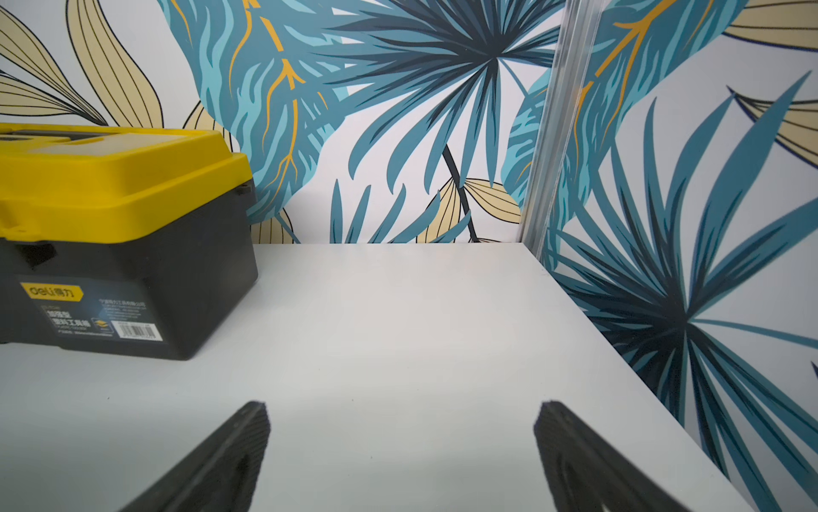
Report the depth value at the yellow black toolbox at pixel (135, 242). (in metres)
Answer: Around 0.206 meters.
